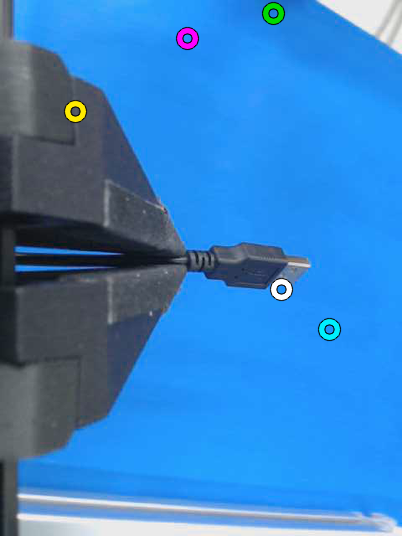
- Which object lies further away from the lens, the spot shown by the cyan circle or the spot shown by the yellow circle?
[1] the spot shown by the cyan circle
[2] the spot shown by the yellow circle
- 1
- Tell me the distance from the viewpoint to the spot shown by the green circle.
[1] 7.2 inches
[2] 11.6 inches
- 2
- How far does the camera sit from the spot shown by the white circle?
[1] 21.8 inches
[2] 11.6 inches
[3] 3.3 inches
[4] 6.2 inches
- 2
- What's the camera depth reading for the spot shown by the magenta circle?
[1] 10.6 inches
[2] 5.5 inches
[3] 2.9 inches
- 1
